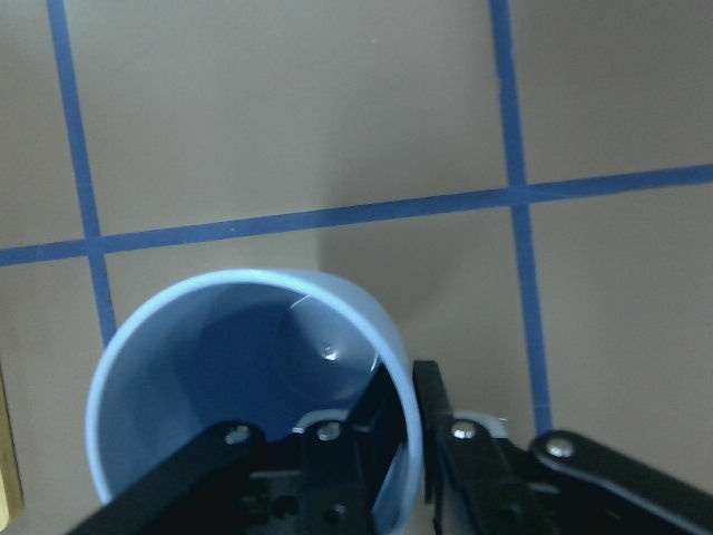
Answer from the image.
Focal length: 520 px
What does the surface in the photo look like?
It is a pale, flat surface divided into sections by blue lines.

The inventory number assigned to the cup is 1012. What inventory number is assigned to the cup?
The inventory number assigned to the cup is 1012.

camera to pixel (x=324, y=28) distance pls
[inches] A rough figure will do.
11

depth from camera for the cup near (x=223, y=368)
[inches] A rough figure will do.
8

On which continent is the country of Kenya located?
Kenya is located in Africa.

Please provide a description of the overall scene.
A pale blue cup is positioned at the jaws of a black gripper, above a light surface crossed by blue lines. The gripper has visible metal screws, and part of a yellowish object appears at the left edge.

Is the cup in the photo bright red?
No, it is pale blue.

